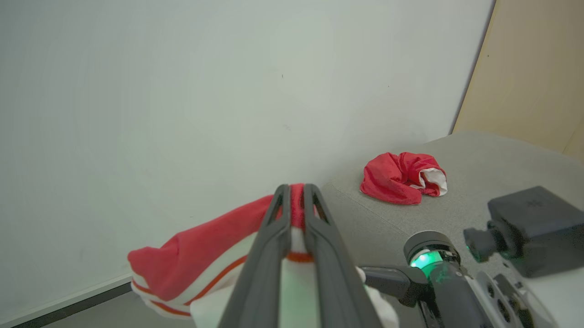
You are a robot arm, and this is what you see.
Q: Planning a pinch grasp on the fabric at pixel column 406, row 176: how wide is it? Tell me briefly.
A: The fabric at pixel column 406, row 176 is approximately 13.1 cm in width.
